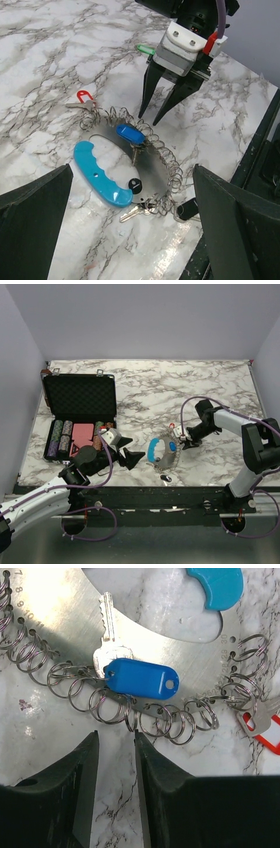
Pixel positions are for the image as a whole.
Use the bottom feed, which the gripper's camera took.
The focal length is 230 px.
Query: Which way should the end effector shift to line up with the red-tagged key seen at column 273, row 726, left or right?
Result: Right.
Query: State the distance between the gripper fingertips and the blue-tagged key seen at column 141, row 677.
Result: About 41 millimeters.
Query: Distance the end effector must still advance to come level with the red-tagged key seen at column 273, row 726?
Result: About 15 millimeters.
